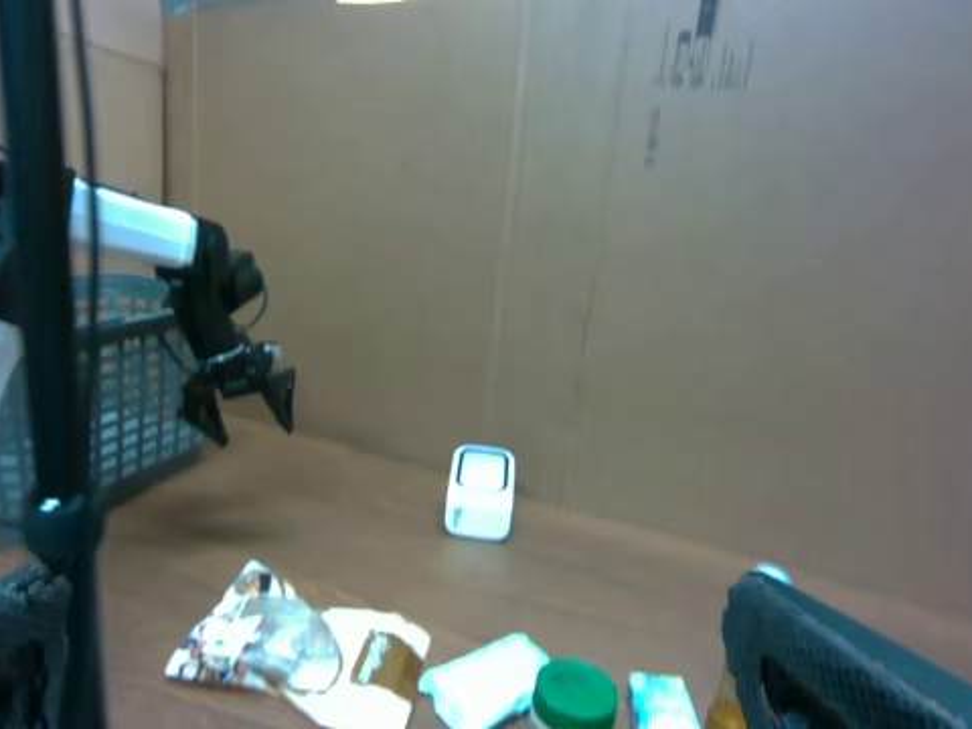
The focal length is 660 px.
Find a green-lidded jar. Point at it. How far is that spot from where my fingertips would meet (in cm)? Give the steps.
Where the fingertips would meet: pixel (410, 602), depth ≈ 9.5 cm
Green-lidded jar: pixel (576, 695), depth ≈ 51.7 cm
Forward = object depth − fingertip depth = 51.7 − 9.5 = 42.2 cm
Right of the fingertips ≈ 13.1 cm
Down from the fingertips ≈ 23.0 cm
Total distance = √(forward² + right² + down²) = √(42.2² + 13.1² + 23.0²) = 49.8 cm
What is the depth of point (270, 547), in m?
0.847
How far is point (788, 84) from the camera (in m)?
0.776
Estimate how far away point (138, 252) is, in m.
0.638
